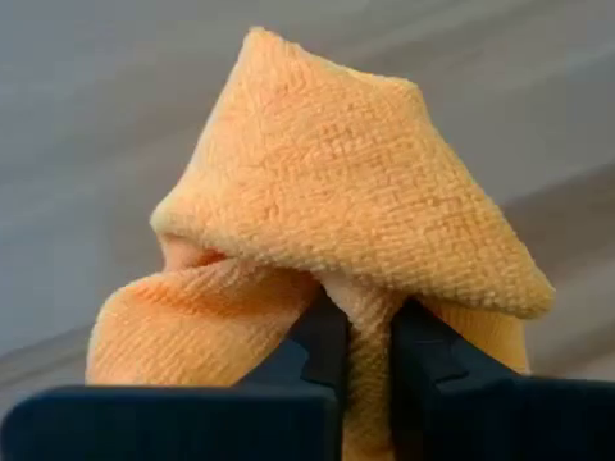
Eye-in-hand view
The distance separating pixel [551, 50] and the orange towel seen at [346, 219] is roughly thirteen centimetres.
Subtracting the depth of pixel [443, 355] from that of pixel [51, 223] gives seven centimetres.
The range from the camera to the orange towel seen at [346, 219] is eight centimetres.
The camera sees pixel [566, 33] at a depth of sixteen centimetres.
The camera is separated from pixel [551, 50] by sixteen centimetres.
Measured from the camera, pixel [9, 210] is thirteen centimetres away.
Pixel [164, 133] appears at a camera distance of fourteen centimetres.
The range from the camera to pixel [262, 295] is ten centimetres.
